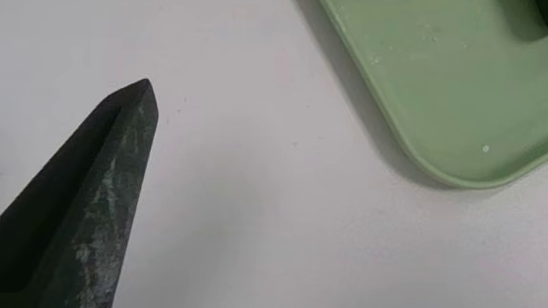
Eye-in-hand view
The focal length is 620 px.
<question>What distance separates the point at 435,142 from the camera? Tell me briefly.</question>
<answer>0.257 m or so.</answer>
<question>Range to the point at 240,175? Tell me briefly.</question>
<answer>Looks like 0.255 m.</answer>
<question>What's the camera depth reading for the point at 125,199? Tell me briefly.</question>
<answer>Estimated at 0.108 m.</answer>
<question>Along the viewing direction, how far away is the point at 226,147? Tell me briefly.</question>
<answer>Around 0.256 m.</answer>
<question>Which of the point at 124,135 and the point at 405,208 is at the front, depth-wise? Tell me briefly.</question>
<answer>the point at 124,135</answer>
